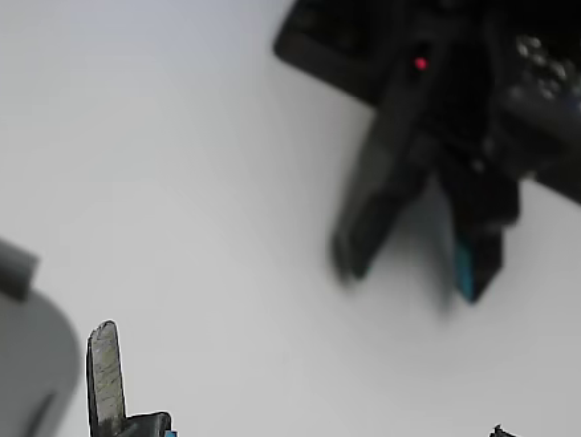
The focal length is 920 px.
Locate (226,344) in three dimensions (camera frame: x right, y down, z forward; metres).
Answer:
(-0.028, 0.056, 0.405)

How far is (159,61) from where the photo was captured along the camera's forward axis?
49.4 centimetres

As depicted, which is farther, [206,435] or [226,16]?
[226,16]

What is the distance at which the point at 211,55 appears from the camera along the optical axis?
1.681ft

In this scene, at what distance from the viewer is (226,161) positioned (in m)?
0.47

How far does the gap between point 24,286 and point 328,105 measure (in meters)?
0.25

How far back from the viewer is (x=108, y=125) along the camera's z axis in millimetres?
453

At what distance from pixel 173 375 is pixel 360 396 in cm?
8.9

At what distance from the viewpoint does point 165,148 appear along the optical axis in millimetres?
458

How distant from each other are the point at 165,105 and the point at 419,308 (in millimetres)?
169

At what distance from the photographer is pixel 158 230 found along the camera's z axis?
0.43m

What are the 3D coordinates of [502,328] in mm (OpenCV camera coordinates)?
(114, 58, 477)

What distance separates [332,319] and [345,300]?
14 millimetres

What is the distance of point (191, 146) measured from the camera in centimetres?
46.5

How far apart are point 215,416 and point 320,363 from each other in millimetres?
61

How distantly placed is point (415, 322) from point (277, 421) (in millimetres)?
100

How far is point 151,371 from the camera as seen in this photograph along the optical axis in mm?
382

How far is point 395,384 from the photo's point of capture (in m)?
0.43

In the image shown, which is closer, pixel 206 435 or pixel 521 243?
pixel 206 435

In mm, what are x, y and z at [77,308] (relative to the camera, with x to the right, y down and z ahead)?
(-91, 38, 385)
